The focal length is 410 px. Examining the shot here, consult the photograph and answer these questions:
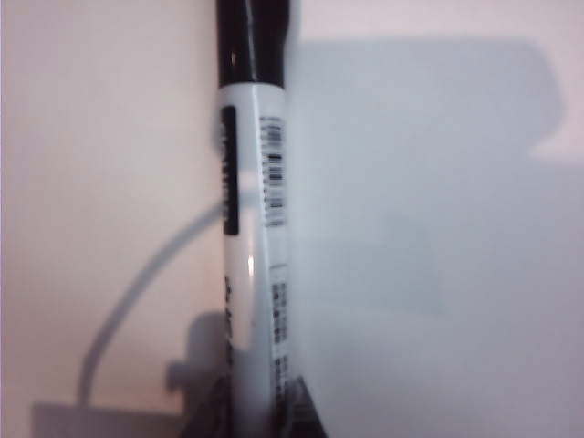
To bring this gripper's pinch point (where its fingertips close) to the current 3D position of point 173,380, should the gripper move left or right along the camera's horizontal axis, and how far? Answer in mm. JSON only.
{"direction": "left", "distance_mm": 25}

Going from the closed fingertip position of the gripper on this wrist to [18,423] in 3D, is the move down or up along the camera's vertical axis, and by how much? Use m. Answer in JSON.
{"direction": "down", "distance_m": 0.023}

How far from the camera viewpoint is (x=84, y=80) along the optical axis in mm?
109

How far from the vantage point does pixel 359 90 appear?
0.332 feet

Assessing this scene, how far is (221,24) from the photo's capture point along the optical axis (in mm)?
90

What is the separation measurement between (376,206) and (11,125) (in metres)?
0.10

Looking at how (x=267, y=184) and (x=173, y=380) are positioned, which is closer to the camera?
(x=267, y=184)

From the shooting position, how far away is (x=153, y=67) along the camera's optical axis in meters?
0.11

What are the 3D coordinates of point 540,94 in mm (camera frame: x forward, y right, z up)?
(96, 56, 29)

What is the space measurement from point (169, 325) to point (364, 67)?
8.4 centimetres

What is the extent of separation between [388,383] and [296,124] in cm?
7.0

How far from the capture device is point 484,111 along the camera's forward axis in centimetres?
9.8

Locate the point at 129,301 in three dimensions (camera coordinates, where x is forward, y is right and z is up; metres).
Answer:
(0.113, -0.046, -0.023)

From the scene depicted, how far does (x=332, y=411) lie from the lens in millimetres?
109

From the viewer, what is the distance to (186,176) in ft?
0.35

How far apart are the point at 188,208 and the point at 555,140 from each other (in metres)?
0.09

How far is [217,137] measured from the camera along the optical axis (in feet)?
0.35

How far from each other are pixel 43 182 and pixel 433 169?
0.337 feet

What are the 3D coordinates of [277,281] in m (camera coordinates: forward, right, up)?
(0.094, -0.004, -0.015)

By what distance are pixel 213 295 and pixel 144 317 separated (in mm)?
21

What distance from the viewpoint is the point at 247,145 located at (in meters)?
0.09

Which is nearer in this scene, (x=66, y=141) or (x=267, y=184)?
(x=267, y=184)

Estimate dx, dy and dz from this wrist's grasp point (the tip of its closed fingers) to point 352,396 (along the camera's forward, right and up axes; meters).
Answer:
(0.012, 0.023, -0.009)

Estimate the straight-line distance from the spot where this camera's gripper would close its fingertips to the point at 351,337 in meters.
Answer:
0.03

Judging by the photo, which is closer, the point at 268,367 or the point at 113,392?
the point at 268,367
